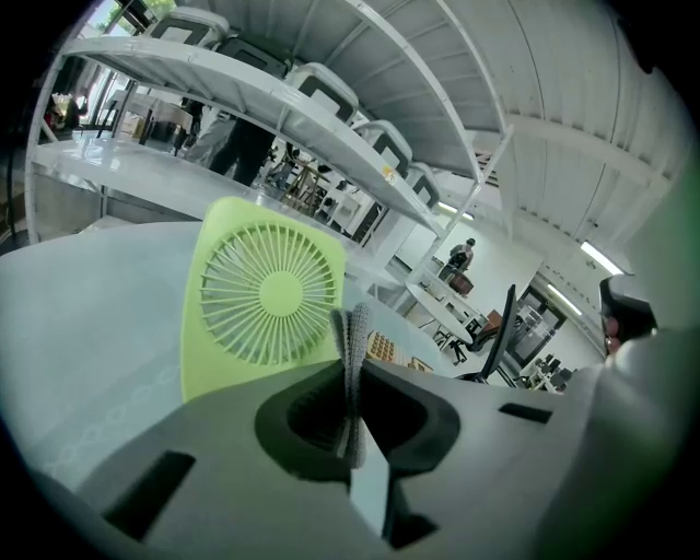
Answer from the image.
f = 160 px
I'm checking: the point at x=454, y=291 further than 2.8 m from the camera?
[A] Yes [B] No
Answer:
[B]
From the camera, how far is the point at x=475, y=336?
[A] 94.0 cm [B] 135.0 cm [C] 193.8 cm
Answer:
[C]
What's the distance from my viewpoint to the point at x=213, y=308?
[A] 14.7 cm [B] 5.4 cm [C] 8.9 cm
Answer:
[C]
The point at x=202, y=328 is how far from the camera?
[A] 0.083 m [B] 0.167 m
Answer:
[A]
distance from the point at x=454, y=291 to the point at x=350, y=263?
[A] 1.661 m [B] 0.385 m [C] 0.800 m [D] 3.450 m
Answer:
[A]
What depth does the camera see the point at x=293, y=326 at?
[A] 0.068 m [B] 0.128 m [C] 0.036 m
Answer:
[B]
